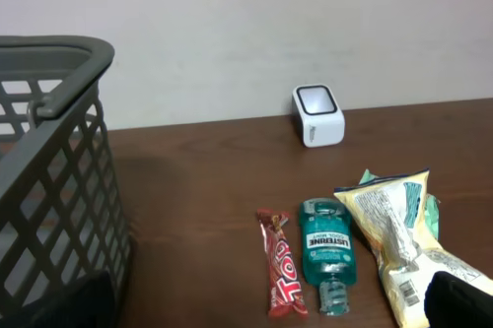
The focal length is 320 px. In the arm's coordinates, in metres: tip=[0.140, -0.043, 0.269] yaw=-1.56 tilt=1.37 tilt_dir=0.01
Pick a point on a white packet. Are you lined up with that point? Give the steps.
White packet: at (385, 204)
Spot straight below the gripper: below the image
Offset right in the image ≈ 0.148 m
Offset up in the image ≈ 0.235 m
Image right, in the arm's axes = (cos(yaw), sin(yaw)) = (cos(-1.56), sin(-1.56)) = (0.011, -1.000)
Image up, in the arm's axes = (-sin(yaw), cos(yaw)) = (1.000, 0.011)
Move = offset right * image right + offset up * image up = 0.148 * (0.011, -1.000) + 0.235 * (1.000, 0.011) = (0.237, -0.145) m
Goal = tip + move = (0.140, -0.043) + (0.237, -0.145) = (0.377, -0.188) m
Length of the move = sqrt(0.237^2 + (-0.145)^2) = 0.278 m
Lined up (within 0.02 m)? 0.278 >= 0.02, so no
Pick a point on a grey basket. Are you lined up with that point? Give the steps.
Grey basket: at (35, 201)
Spot straight below the gripper: below the image
Offset right in the image ≈ -0.152 m
Offset up in the image ≈ 0.100 m
Image right, in the arm's axes = (cos(yaw), sin(yaw)) = (cos(-1.56), sin(-1.56)) = (0.011, -1.000)
Image up, in the arm's axes = (-sin(yaw), cos(yaw)) = (1.000, 0.011)
Move = offset right * image right + offset up * image up = -0.152 * (0.011, -1.000) + 0.100 * (1.000, 0.011) = (0.098, 0.153) m
Goal = tip + move = (0.140, -0.043) + (0.098, 0.153) = (0.238, 0.110) m
Length of the move = sqrt(0.098^2 + 0.153^2) = 0.182 m
Lined up (within 0.02 m)? 0.182 >= 0.02, so no
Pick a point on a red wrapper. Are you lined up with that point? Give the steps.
Red wrapper: at (286, 301)
Spot straight below the gripper: below the image
Offset right in the image ≈ 0.026 m
Offset up in the image ≈ 0.150 m
Image right, in the arm's axes = (cos(yaw), sin(yaw)) = (cos(-1.56), sin(-1.56)) = (0.011, -1.000)
Image up, in the arm's axes = (-sin(yaw), cos(yaw)) = (1.000, 0.011)
Move = offset right * image right + offset up * image up = 0.026 * (0.011, -1.000) + 0.150 * (1.000, 0.011) = (0.150, -0.024) m
Goal = tip + move = (0.140, -0.043) + (0.150, -0.024) = (0.290, -0.067) m
Length of the move = sqrt(0.150^2 + (-0.024)^2) = 0.152 m
Lined up (within 0.02 m)? 0.152 >= 0.02, so no
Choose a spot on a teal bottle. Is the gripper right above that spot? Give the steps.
Teal bottle: at (329, 270)
Spot straight below the gripper: below the image
Offset right in the image ≈ 0.080 m
Offset up in the image ≈ 0.185 m
Image right, in the arm's axes = (cos(yaw), sin(yaw)) = (cos(-1.56), sin(-1.56)) = (0.011, -1.000)
Image up, in the arm's axes = (-sin(yaw), cos(yaw)) = (1.000, 0.011)
Move = offset right * image right + offset up * image up = 0.080 * (0.011, -1.000) + 0.185 * (1.000, 0.011) = (0.186, -0.078) m
Goal = tip + move = (0.140, -0.043) + (0.186, -0.078) = (0.326, -0.121) m
Length of the move = sqrt(0.186^2 + (-0.078)^2) = 0.202 m
Lined up (within 0.02 m)? 0.202 >= 0.02, so no
